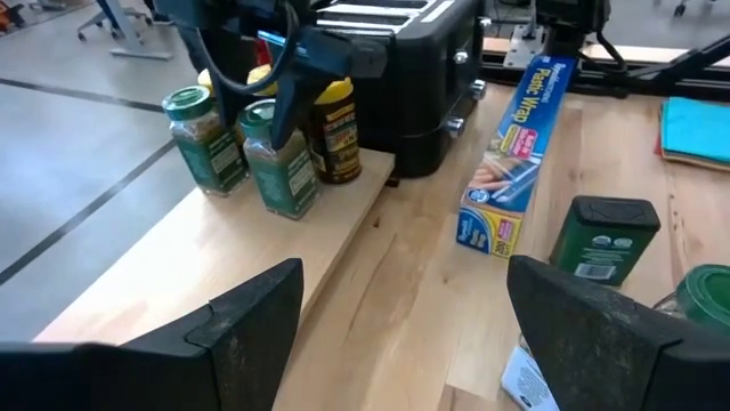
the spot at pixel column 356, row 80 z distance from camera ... 15 inches.
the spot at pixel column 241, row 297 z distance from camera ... 3 inches.
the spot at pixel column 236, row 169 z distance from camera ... 16 inches.
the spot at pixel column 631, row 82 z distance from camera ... 22 inches.
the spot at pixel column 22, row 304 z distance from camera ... 56 inches.
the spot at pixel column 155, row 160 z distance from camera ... 81 inches.
